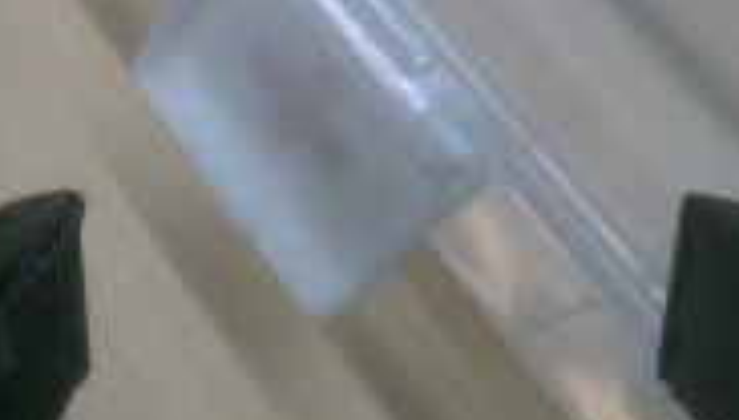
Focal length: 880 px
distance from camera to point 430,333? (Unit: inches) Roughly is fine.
Measured from the camera, point 430,333 is 9in away.

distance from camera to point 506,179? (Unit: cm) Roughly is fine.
The distance between the lens and point 506,179 is 14cm.

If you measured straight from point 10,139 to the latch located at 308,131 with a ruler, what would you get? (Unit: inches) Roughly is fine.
The distance of point 10,139 from the latch located at 308,131 is about 4in.

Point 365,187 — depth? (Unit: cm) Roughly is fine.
From where the picture was taken, point 365,187 is about 16cm away.

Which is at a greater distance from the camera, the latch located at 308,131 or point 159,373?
In terms of distance to the camera, between the latch located at 308,131 and point 159,373 the larger belongs to point 159,373.

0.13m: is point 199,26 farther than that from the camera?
Yes.

